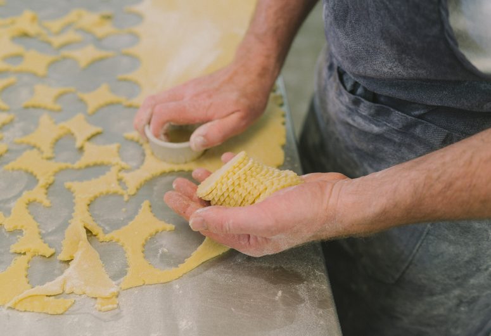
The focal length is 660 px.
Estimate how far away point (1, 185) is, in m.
0.71
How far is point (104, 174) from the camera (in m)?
0.74
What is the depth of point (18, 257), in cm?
65.0
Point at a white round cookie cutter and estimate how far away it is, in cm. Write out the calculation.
Location: (172, 149)
Edge pixels: (148, 141), (197, 158)
Apparent size = √((197 − 148)² + (158 − 141)²) = 52 px
Actual size ≈ 5.8 cm
Depth = focal length × actual size / apparent size = 660 × 5.8 / 52 = 73.6 cm
